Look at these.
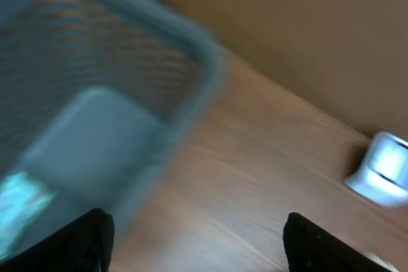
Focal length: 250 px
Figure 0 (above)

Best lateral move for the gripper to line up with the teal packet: left.
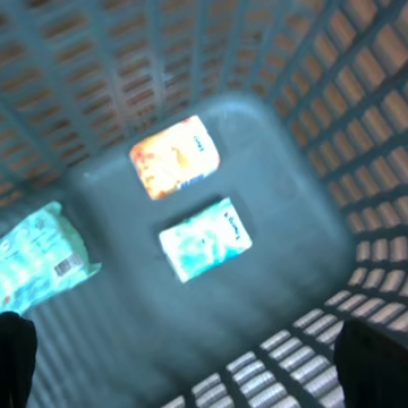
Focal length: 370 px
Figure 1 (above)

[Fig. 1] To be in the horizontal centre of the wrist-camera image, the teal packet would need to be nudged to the right.
